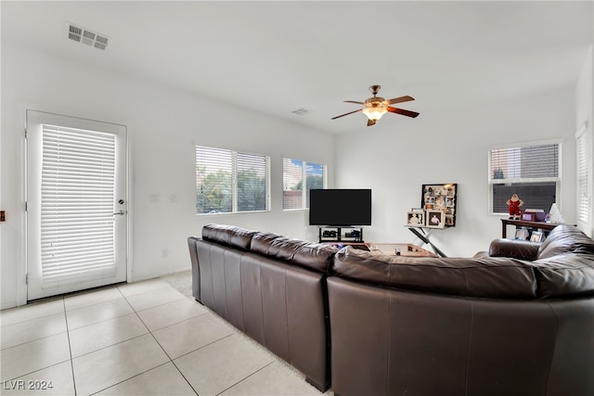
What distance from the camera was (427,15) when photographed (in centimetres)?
219

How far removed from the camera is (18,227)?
266 cm

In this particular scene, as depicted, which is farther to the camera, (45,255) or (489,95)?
(489,95)

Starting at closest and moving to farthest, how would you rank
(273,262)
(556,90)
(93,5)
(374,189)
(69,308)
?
1. (273,262)
2. (93,5)
3. (69,308)
4. (556,90)
5. (374,189)

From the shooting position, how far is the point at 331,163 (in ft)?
20.9

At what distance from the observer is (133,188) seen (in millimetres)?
3381

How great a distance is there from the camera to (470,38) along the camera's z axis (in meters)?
2.48

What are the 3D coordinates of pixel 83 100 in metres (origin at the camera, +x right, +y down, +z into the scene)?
(-2.53, -1.15, 3.03)

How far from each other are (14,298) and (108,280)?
0.79m

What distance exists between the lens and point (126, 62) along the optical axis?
9.79 ft

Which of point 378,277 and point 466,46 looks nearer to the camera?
point 378,277

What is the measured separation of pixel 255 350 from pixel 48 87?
3.50 meters

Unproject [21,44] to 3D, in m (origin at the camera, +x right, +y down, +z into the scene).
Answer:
(-2.83, -1.58, 2.64)

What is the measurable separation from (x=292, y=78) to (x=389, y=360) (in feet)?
10.6

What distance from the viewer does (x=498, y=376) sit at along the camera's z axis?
107cm

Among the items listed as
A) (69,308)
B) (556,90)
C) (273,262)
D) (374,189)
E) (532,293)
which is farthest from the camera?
(374,189)

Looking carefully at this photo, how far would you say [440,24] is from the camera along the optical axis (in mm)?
2297

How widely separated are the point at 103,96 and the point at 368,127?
4688 mm

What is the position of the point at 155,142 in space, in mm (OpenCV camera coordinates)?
(-1974, -776, 3574)

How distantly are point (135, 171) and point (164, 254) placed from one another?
1.23 metres

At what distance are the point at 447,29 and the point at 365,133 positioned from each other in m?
3.49

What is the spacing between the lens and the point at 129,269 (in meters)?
3.36

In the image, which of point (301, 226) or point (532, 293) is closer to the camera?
point (532, 293)
